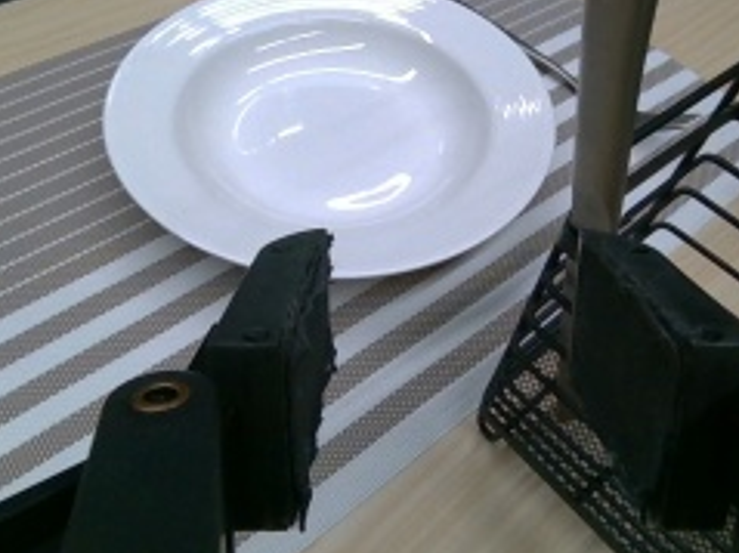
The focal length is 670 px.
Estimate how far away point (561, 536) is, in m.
0.239
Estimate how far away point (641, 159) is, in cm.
36.1
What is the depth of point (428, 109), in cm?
35.9
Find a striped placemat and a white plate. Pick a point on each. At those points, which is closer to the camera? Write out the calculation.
Striped placemat: pixel (4, 291), depth ≈ 28.2 cm
White plate: pixel (329, 106), depth ≈ 35.6 cm
Comparison: 28.2 < 35.6
Answer: striped placemat
